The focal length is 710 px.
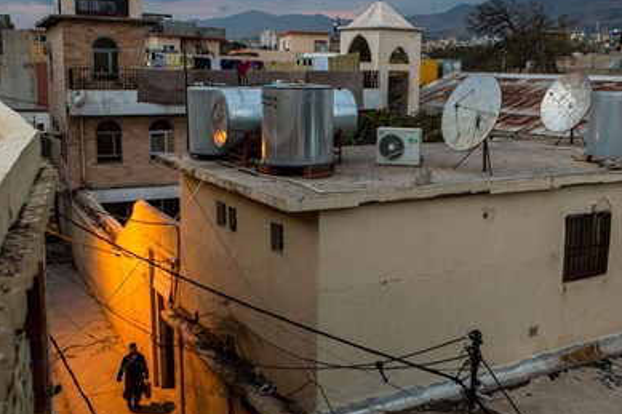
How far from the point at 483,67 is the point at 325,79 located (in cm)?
3110

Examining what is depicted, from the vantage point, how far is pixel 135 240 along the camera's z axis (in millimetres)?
18604

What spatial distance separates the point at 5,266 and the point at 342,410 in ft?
23.2

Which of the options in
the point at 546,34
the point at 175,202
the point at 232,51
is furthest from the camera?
the point at 232,51

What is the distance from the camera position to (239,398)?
12.3 meters

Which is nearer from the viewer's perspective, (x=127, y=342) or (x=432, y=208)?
(x=432, y=208)

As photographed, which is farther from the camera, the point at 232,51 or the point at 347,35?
the point at 232,51

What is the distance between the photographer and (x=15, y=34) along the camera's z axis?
4803 cm

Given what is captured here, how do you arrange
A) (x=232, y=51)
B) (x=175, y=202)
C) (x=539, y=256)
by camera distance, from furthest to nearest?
1. (x=232, y=51)
2. (x=175, y=202)
3. (x=539, y=256)

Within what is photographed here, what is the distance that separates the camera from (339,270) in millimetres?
9915

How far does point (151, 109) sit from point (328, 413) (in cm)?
2128

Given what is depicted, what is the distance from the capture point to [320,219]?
966cm

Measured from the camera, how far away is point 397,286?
1044 cm

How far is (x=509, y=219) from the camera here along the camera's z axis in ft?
36.9

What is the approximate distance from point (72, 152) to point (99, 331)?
10054mm

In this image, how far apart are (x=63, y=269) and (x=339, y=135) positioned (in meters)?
18.1

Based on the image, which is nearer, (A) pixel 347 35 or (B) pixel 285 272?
(B) pixel 285 272

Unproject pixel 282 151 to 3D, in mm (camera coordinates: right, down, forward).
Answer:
(-451, -893, 11396)

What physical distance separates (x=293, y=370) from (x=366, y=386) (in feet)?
3.78

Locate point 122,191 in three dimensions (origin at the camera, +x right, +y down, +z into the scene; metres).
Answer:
(-7.69, -0.66, 29.74)

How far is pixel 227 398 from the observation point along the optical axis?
1299 cm

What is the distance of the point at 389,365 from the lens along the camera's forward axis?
34.7 ft

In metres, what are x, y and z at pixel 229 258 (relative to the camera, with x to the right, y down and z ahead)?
(-1.43, 0.91, 12.74)
